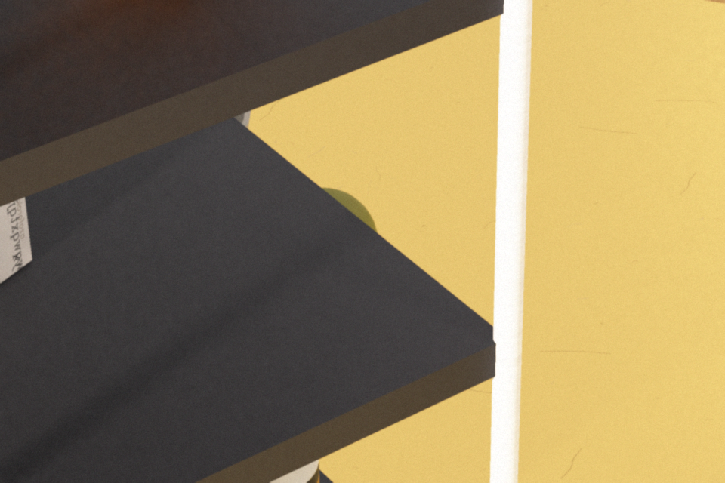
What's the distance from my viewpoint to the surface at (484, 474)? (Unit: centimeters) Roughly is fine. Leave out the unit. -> 114
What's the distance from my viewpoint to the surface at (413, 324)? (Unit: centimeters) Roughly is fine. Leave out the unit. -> 95
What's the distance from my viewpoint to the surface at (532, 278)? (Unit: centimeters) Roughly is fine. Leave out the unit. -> 127
